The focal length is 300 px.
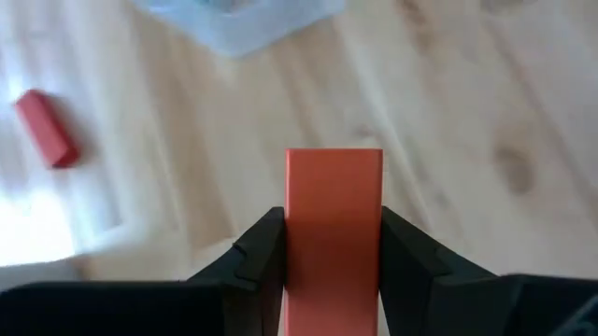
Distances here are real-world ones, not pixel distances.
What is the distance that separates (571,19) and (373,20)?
119mm

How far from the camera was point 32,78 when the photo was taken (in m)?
0.283

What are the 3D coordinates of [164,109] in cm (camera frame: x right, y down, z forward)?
(-11.1, -5.0, 24.6)

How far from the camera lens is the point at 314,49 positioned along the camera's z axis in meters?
0.221

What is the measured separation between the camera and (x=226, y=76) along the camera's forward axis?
0.236 meters

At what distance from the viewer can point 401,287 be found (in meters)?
0.075

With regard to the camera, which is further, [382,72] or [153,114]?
[153,114]

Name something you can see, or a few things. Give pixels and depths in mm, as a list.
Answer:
- orange-coral block (334, 215): 88 mm

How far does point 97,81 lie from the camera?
265 mm

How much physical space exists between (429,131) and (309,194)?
0.459ft

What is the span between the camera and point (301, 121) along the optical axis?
21.9cm

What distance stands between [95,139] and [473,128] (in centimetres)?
29.6

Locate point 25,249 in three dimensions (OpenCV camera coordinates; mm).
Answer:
(-247, 71, 269)

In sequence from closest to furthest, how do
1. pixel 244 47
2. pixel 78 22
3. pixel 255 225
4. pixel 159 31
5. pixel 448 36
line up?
pixel 255 225
pixel 448 36
pixel 244 47
pixel 159 31
pixel 78 22

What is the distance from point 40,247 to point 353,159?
1.022 ft

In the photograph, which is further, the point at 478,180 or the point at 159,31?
the point at 159,31

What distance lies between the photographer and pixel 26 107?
0.893 ft

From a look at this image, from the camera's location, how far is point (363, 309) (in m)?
0.088
